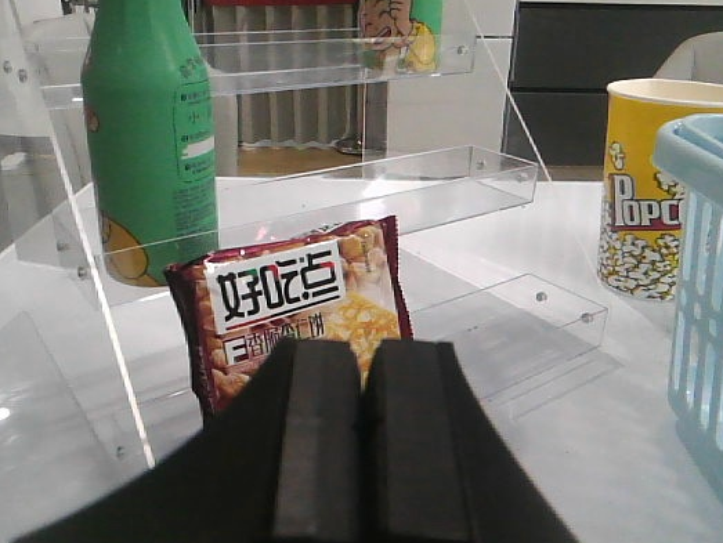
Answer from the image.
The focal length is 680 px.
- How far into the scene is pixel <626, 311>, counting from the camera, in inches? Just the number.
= 22.9
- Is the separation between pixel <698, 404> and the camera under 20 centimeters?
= no
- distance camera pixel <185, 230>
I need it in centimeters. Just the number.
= 37.7
